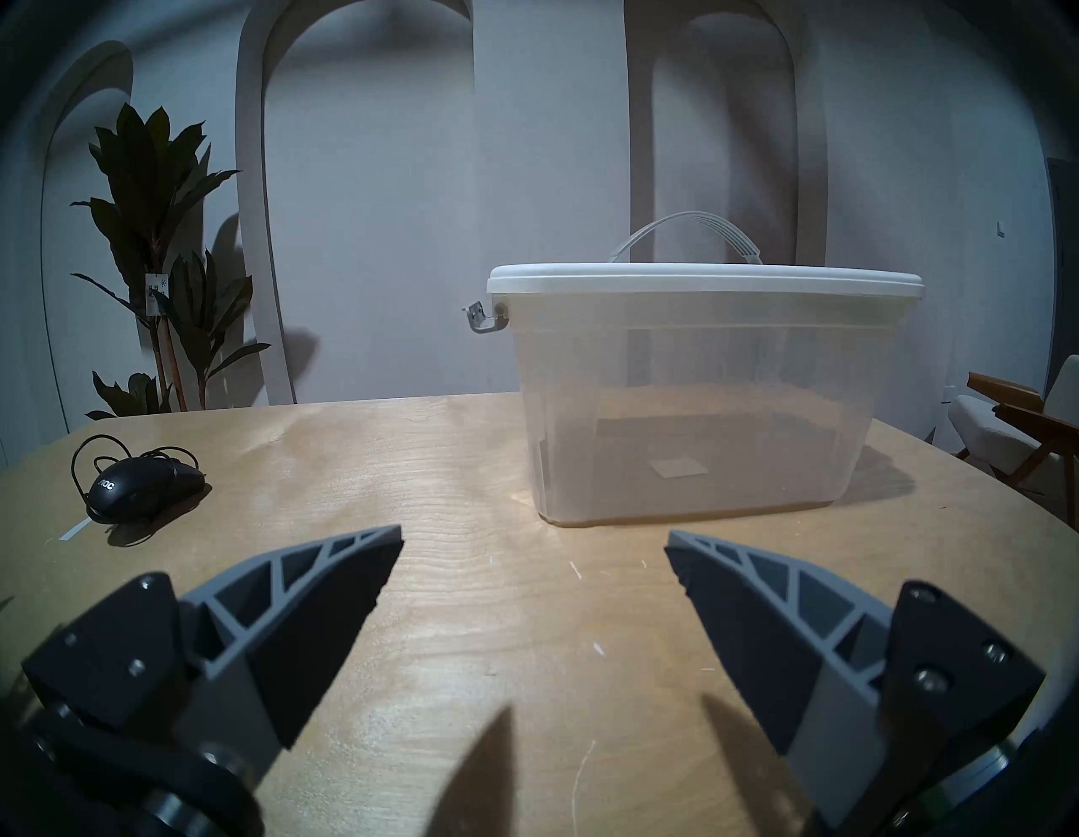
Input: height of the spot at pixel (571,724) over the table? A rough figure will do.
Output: 0 cm
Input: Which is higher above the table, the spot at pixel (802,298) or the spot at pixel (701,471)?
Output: the spot at pixel (802,298)
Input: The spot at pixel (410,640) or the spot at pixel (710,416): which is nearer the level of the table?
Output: the spot at pixel (410,640)
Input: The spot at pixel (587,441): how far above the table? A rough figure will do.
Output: 6 cm
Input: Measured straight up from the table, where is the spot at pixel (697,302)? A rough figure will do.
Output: 15 cm
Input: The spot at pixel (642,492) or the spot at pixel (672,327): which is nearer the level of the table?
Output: the spot at pixel (642,492)
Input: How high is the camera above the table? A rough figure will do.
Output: 16 cm
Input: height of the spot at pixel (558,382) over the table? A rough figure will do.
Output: 10 cm
